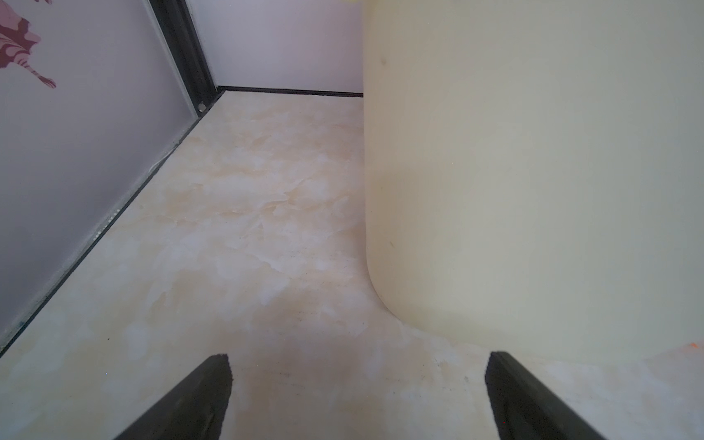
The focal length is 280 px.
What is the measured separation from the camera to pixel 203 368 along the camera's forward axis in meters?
0.09

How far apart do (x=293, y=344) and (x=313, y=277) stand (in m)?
0.05

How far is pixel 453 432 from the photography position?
0.494 ft

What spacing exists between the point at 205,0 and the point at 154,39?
0.08 meters

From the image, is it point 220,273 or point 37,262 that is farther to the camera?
point 37,262

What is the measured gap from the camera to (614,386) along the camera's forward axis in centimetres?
16.4

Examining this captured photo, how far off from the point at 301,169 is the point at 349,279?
13.2 centimetres

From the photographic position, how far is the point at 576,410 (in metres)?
0.16

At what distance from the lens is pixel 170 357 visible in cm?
17.4

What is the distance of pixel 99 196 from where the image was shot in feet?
0.96

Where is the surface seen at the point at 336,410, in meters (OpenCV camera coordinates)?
(-0.008, 0.099, 0.157)

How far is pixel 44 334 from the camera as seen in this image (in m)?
0.18

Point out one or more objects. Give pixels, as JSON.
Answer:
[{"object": "bin", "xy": [555, 170]}]

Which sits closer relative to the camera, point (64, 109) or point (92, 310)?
point (92, 310)

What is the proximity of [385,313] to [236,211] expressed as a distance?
0.15 m

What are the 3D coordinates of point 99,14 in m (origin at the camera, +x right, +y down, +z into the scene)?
(-0.257, -0.195, 0.279)

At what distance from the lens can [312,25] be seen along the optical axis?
1.176 ft

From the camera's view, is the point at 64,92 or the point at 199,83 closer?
the point at 64,92
